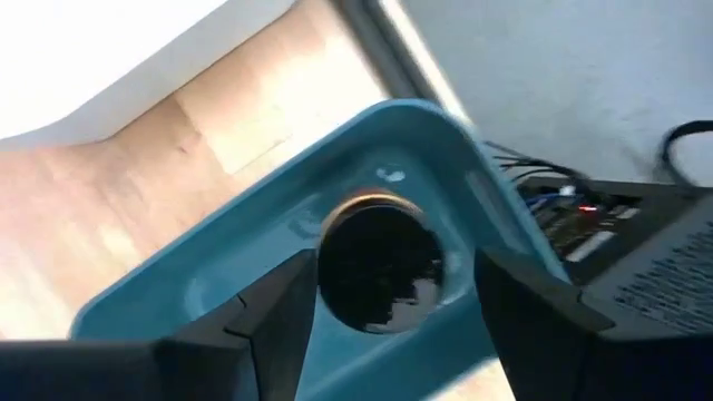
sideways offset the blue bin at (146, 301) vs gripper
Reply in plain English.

The side-to-side move that centers the gripper on the blue bin is 125 mm to the left.

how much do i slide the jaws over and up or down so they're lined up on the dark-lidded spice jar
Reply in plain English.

Aiming the tool tip at the dark-lidded spice jar without moving forward requires 3 mm to the left and 11 mm down.

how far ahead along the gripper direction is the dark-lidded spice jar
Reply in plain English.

Projected onto the approach axis, the distance from the fingertips to the dark-lidded spice jar comes to 17 mm.

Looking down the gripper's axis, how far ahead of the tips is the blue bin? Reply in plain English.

The fingertips would come level with the blue bin after a forward move of 65 mm.

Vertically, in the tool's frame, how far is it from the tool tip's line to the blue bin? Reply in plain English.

In the wrist view, the vertical jog that puts the tool tip in line with the blue bin is 61 mm down.

